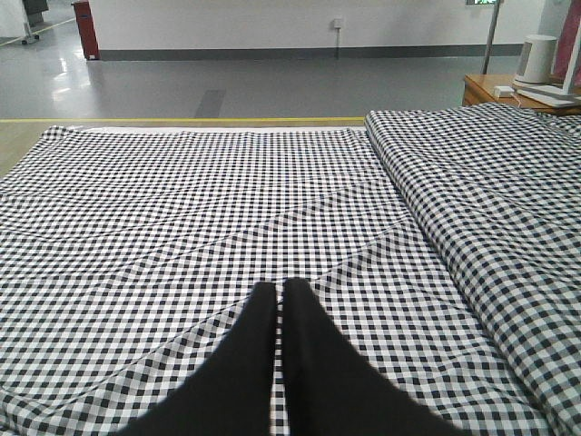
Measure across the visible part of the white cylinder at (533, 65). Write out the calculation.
Actual size ≈ 18.5 cm
Edge pixels: (530, 82), (541, 34)
Size in the image = √((541 − 530)² + (82 − 34)²) = 49 px
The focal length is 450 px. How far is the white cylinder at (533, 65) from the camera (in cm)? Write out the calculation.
Distance from the camera = focal length × actual size / size in the image = 450 × 18.5 / 49 = 169.9 cm
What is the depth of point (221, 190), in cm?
110.9
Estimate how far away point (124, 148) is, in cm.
134.8
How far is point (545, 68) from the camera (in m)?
1.793
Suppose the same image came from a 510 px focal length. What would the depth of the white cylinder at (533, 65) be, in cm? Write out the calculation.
Distance from the camera = focal length × actual size / size in the image = 510 × 18.5 / 49 = 192.6 cm
